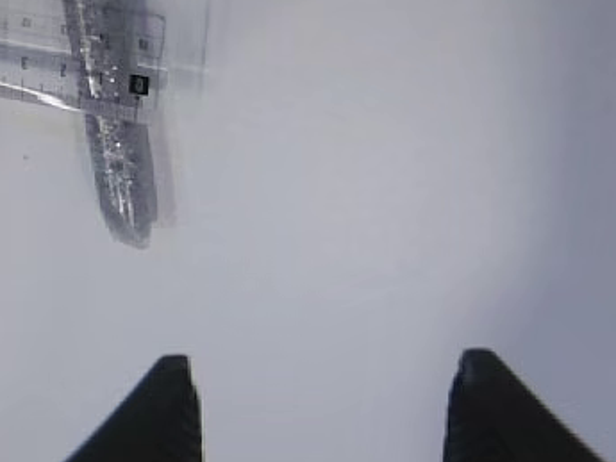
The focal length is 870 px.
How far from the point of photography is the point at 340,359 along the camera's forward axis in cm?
26.8

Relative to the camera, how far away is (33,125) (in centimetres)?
24.9

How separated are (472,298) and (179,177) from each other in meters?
0.092

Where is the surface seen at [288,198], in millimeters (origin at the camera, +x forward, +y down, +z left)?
(250, -9, 6)

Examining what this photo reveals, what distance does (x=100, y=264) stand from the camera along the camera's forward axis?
264mm

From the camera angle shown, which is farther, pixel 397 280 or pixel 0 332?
pixel 0 332

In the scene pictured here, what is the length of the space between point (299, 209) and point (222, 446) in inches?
3.38

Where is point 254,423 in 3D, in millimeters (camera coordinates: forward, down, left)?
(280, 61, 17)

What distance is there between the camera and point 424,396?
27.0cm

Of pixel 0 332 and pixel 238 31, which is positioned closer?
pixel 238 31

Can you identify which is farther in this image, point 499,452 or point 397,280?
point 397,280

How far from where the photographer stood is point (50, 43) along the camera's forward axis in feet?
0.759

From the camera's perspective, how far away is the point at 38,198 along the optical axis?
25.7 cm

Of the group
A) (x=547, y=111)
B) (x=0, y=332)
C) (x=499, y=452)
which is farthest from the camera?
(x=0, y=332)

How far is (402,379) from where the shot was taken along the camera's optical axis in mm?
268

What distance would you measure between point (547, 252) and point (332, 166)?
66 millimetres

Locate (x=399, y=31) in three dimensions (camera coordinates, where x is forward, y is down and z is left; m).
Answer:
(0.228, -0.053, -0.024)

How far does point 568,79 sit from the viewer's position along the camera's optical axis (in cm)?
22.9

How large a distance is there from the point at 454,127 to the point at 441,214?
0.085 ft

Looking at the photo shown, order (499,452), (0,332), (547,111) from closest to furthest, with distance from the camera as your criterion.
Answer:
(499,452), (547,111), (0,332)

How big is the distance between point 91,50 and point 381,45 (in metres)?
0.075

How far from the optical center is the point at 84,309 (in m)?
0.270

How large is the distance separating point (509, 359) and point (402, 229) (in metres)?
0.052
